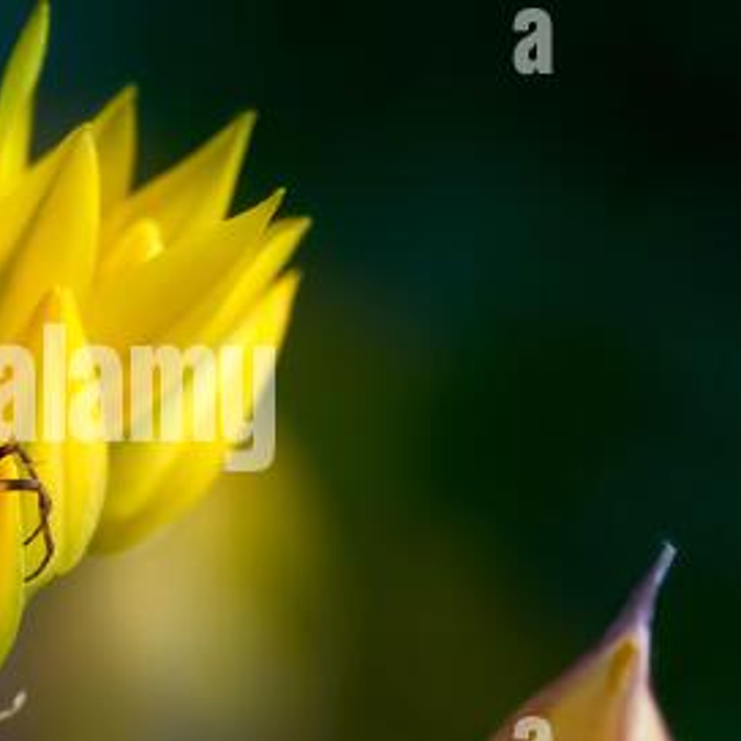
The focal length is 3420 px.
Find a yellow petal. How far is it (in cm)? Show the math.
Position in the image: (66, 442)
Edges: (61, 292), (66, 570)
Apparent span = √((66 − 61)² + (570 − 292)²) = 278 px
Physical span ≈ 1.1 cm
Distance from the camera = focal length × physical span ÷ apparent span = 3420 × 1.1 ÷ 278 = 13.5 cm
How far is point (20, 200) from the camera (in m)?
0.135
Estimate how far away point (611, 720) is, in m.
0.143
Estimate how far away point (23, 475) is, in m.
0.133
